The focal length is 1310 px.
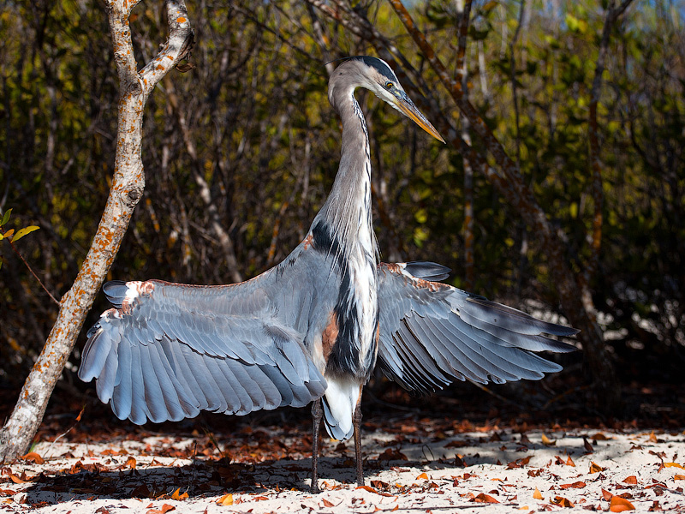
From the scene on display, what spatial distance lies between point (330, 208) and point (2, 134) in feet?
20.8

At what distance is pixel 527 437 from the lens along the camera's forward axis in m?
9.10

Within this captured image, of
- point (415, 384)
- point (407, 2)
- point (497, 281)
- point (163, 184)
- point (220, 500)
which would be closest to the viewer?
point (220, 500)

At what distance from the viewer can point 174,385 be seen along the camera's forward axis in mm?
6290

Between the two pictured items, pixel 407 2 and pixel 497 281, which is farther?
pixel 407 2

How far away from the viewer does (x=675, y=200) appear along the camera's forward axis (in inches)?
477

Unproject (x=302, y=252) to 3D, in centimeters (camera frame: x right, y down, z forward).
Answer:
(-20, -2, 671)

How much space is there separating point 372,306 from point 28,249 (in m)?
5.88

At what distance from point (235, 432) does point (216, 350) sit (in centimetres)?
456

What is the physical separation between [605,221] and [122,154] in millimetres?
6854

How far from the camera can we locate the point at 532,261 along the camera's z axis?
13988 mm

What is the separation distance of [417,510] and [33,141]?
21.4 ft

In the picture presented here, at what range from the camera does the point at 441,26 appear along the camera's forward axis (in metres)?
10.2

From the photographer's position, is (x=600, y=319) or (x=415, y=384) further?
(x=600, y=319)

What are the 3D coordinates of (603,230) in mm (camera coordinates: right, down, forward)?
(2422, -251, 12218)

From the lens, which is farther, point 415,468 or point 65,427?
point 65,427

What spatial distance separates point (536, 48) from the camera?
1247cm

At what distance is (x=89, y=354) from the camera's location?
604 cm

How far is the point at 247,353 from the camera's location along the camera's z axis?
21.3 ft

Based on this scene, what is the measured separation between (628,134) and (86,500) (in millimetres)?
8214

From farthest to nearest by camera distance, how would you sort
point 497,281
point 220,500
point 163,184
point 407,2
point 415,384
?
point 407,2 > point 497,281 > point 163,184 > point 415,384 > point 220,500

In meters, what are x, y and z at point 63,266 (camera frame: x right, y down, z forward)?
(-2.56, 0.09, 12.03)

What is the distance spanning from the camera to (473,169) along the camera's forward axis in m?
9.95
